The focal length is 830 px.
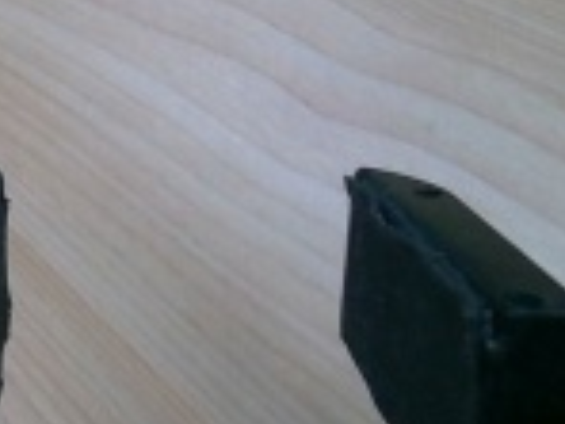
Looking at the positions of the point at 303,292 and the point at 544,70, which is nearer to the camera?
the point at 303,292

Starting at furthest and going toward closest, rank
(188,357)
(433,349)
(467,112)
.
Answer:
1. (467,112)
2. (188,357)
3. (433,349)

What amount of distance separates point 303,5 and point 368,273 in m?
0.131

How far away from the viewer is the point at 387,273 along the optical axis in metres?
0.092

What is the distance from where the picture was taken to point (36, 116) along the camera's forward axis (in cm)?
20.4

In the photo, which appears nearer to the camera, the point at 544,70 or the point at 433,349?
the point at 433,349

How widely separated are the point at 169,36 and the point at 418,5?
0.061 m

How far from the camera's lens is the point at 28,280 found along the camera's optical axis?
18.5 centimetres

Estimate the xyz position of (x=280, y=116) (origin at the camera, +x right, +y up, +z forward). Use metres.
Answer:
(-0.001, 0.023, 0.201)

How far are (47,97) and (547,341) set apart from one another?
0.523ft

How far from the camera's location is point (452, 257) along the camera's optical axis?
0.272ft

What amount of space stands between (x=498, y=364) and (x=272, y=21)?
152mm

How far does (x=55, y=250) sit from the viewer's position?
0.616 feet

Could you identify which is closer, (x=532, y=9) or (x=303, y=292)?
(x=303, y=292)

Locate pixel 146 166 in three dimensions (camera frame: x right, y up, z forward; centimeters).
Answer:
(-3.3, 1.1, 19.6)

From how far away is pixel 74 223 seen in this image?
0.625 feet

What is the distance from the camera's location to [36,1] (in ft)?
0.722

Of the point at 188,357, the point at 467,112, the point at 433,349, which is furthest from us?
the point at 467,112

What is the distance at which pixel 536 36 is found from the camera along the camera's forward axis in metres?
0.207

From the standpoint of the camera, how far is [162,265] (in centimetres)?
18.5

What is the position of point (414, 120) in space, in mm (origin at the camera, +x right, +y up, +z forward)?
(29, 21, 198)

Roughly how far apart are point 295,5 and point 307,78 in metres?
0.022
